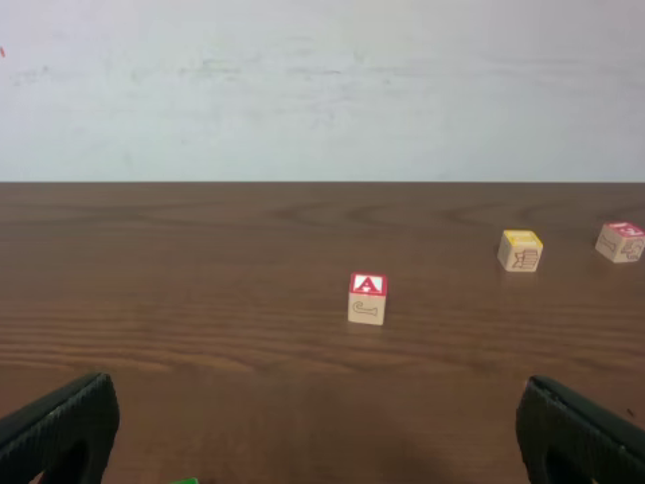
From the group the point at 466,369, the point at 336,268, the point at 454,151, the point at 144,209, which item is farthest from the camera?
the point at 454,151

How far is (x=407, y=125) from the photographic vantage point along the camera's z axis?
60.3 cm

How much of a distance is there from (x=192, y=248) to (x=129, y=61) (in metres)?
0.274

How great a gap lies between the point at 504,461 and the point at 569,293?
0.646ft

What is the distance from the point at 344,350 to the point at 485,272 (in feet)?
0.571

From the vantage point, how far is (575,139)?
0.623 m

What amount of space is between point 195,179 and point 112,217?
145mm

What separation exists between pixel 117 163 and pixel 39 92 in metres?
0.128

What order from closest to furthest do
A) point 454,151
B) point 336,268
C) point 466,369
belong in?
point 466,369 < point 336,268 < point 454,151

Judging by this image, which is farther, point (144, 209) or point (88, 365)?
point (144, 209)

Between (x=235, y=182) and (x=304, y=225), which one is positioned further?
(x=235, y=182)

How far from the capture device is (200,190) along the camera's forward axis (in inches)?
22.82

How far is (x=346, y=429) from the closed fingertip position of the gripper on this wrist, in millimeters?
203

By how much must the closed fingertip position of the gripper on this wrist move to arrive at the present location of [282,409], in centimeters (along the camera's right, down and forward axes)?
(-2.4, 7.8, 19.5)

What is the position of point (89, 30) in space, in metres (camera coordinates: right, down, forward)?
(-0.287, -0.261, 0.527)

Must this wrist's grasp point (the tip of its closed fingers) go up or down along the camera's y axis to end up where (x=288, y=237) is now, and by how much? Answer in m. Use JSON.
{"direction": "up", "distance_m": 0.039}

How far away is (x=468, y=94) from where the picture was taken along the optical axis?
0.586 m

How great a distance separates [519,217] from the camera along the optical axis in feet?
1.697

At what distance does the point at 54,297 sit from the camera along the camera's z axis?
0.387 metres

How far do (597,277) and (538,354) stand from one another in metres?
0.138

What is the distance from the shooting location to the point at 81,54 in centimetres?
54.0

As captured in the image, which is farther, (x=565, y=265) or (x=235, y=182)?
(x=235, y=182)

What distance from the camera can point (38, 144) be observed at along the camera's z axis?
0.594 meters

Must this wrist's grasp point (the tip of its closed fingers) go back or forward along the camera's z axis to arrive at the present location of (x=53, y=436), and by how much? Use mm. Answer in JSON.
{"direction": "back", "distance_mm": 22}

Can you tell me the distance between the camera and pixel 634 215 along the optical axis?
521mm

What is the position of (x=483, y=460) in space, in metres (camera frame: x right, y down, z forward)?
(0.096, 0.130, 0.260)

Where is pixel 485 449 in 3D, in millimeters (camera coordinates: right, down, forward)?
(99, 127, 266)
